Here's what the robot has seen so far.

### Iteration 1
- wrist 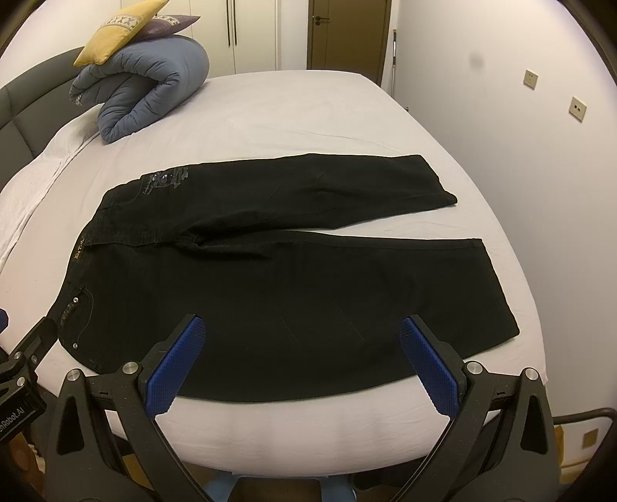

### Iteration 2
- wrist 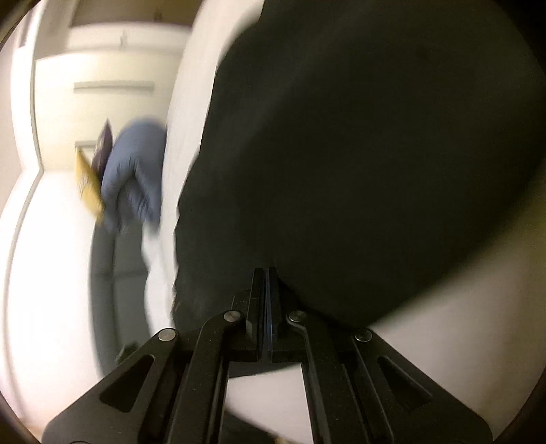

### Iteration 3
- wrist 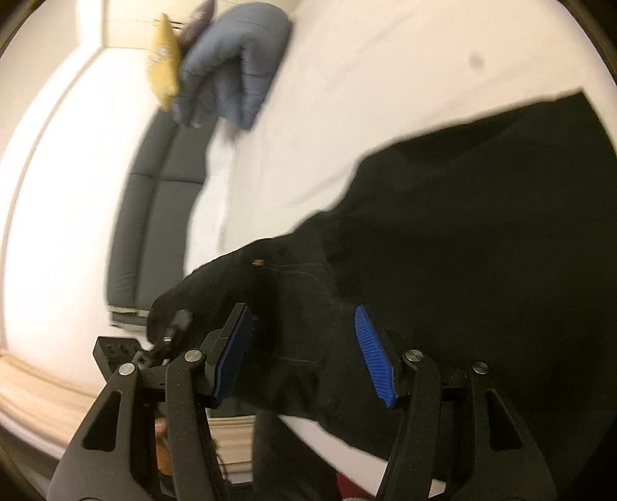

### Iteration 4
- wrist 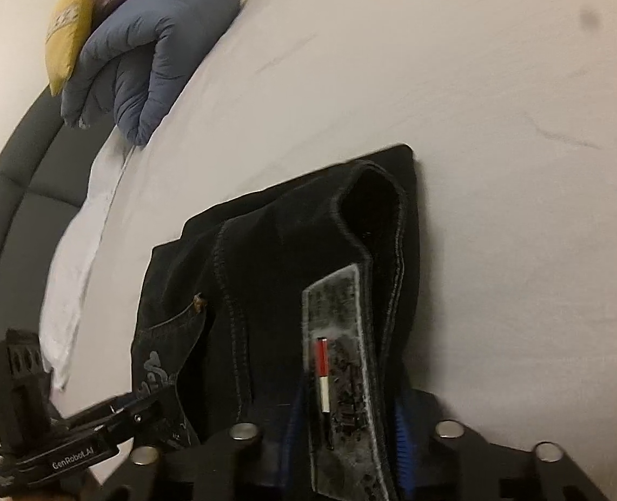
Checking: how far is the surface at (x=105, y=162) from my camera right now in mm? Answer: 1159
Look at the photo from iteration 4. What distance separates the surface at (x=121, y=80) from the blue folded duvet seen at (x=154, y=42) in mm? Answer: 164
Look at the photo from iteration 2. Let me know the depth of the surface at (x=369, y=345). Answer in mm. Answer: 60
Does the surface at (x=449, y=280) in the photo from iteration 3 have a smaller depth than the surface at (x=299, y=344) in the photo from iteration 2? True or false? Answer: False.
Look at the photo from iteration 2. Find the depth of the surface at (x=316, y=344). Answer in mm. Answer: 62
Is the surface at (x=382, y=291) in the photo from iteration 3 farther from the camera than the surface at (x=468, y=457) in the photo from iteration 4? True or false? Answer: True.
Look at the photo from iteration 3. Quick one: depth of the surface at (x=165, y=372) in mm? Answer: 68
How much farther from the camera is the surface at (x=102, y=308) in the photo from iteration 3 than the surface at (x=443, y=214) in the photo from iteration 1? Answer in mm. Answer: 679
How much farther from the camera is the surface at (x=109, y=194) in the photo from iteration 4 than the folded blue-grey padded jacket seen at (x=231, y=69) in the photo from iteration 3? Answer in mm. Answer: 453
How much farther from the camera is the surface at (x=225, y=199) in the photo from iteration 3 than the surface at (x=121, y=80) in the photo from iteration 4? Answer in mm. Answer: 290
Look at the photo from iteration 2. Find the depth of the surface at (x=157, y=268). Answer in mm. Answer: 1339
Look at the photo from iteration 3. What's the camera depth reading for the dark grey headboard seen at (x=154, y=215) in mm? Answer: 1323
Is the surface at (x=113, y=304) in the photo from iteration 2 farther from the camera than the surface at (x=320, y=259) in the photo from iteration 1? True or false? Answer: True.
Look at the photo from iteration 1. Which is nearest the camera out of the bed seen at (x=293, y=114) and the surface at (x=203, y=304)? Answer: surface at (x=203, y=304)
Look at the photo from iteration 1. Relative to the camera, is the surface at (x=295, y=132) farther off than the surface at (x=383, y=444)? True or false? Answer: True.
